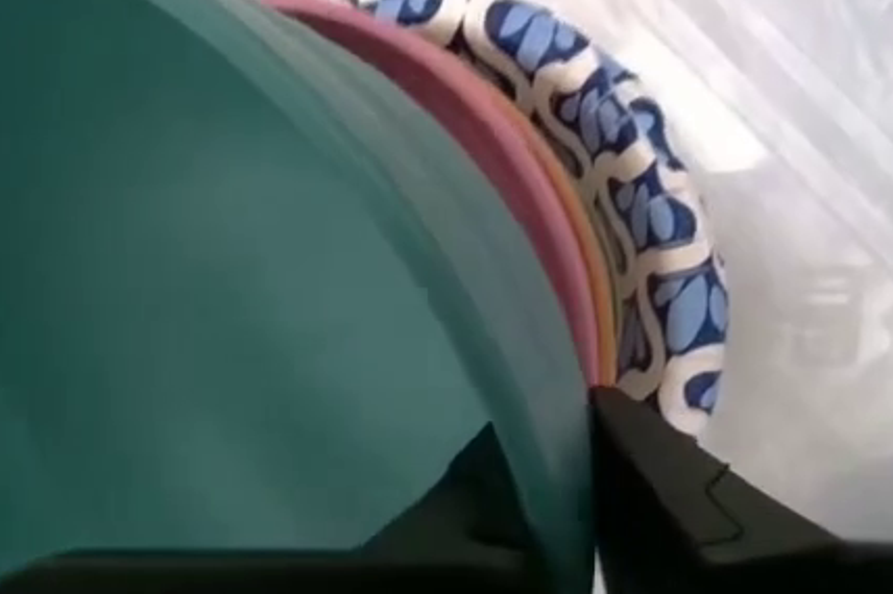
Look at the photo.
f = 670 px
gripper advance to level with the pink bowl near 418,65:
6 centimeters
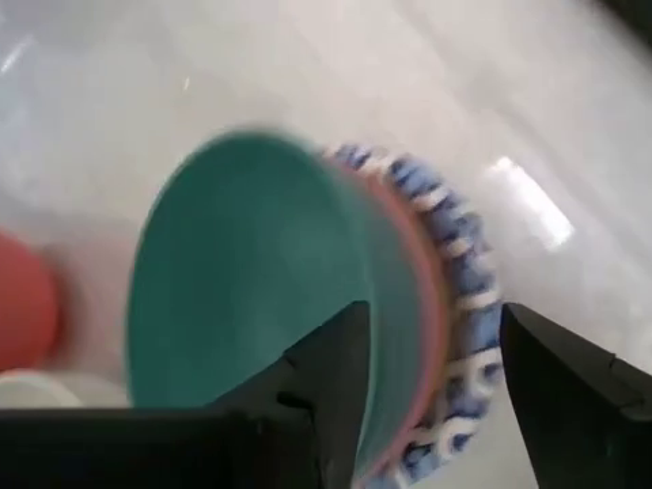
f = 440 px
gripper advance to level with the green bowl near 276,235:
10 centimeters
